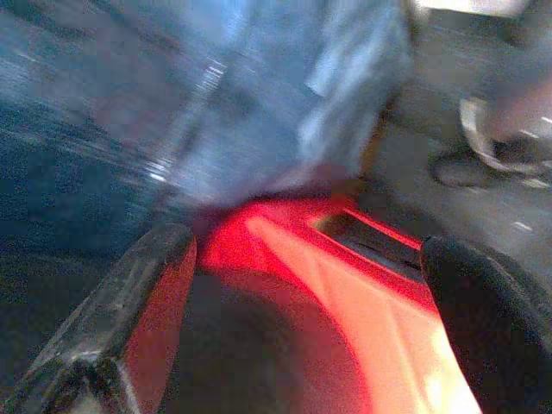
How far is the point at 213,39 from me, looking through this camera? Looks like 23.0 cm.
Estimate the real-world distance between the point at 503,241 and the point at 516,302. 65.9 cm
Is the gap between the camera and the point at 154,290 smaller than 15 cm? yes
